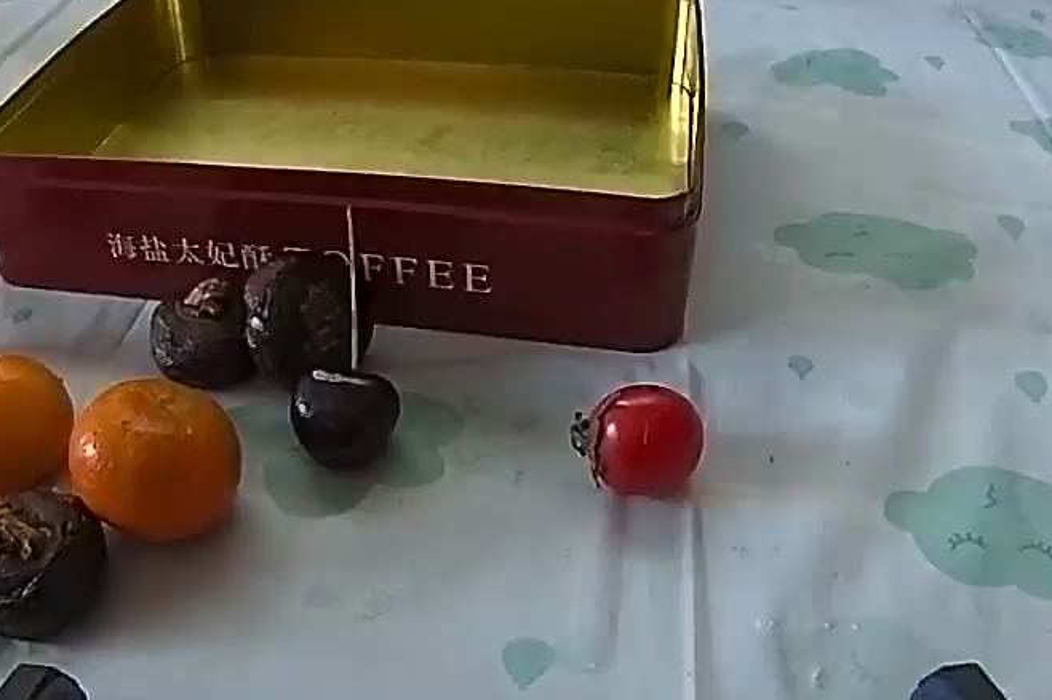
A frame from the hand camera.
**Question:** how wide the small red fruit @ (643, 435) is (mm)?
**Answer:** 32 mm

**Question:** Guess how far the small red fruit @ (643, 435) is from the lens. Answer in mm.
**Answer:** 233 mm

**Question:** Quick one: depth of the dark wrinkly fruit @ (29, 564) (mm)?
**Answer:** 201 mm

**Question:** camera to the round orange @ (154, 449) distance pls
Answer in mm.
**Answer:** 214 mm

